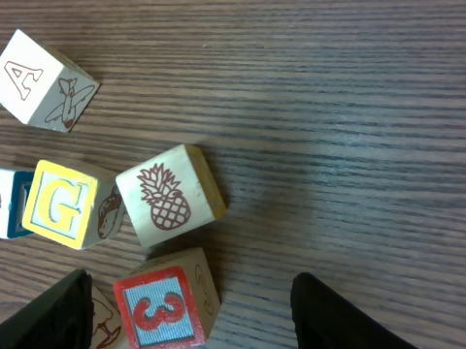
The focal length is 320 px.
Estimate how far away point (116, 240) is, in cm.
15.5
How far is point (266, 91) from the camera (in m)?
0.139
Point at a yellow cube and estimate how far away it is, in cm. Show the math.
Location: (73, 213)
Edge pixels: (30, 192), (122, 217)
Size in the image = √((122 − 30)² + (217 − 192)²) = 95 px
Actual size ≈ 4.1 cm
Distance from the camera = focal length × actual size / size in the image = 320 × 4.1 / 95 = 13.8 cm
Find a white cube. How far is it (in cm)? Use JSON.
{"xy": [37, 82], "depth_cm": 13.2}
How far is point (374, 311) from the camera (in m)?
0.128
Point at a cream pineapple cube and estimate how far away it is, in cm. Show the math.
Location: (173, 200)
Edge pixels: (154, 158), (185, 231)
Size in the image = √((185 − 154)² + (231 − 158)²) = 79 px
Actual size ≈ 2.9 cm
Distance from the camera = focal length × actual size / size in the image = 320 × 2.9 / 79 = 11.7 cm
